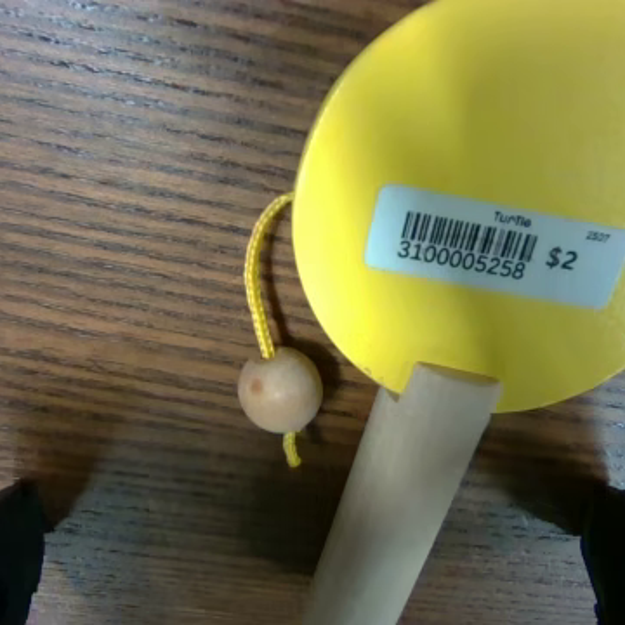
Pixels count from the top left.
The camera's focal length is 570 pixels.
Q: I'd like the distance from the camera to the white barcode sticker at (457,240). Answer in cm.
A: ~6.4 cm.
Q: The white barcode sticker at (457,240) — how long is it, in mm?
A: ~30 mm.
